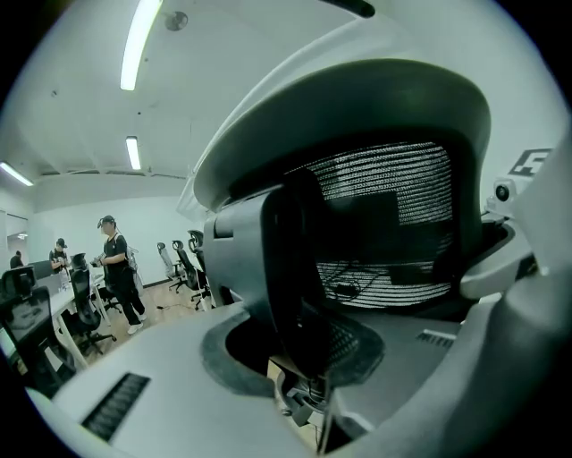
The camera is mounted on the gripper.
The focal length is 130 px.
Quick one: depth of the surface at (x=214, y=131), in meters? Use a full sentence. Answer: The camera's distance to the surface at (x=214, y=131) comes out to 2.2 metres.
